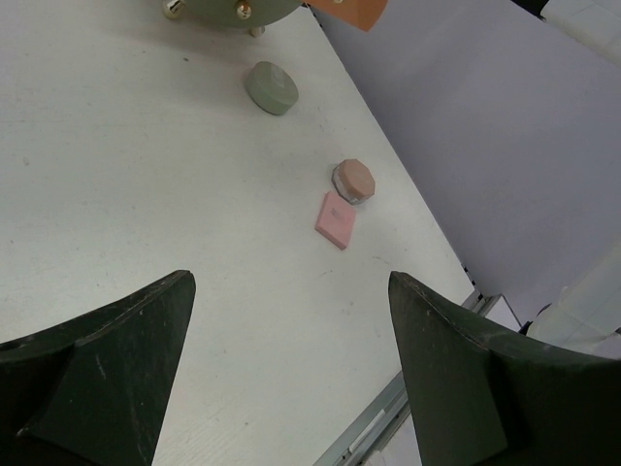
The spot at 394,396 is 0.0 cm above the work surface.
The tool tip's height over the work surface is 21.4 cm.
